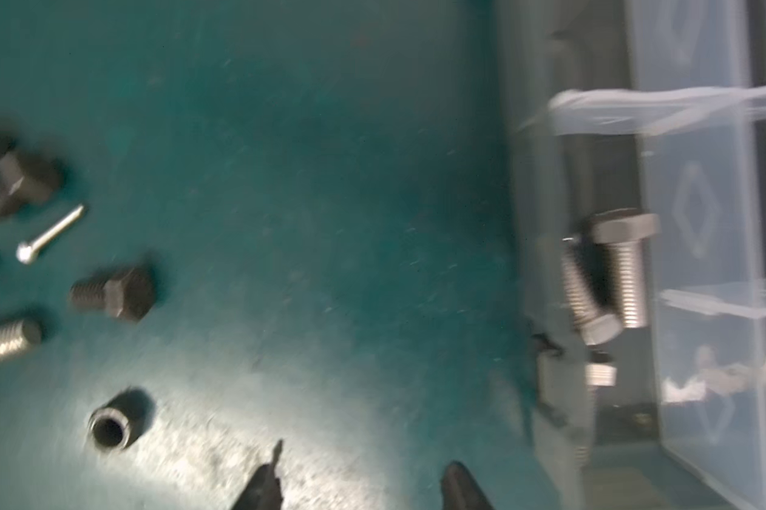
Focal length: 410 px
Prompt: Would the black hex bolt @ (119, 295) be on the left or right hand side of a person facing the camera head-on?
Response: Right.

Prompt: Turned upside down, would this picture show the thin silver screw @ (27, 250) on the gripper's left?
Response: No.

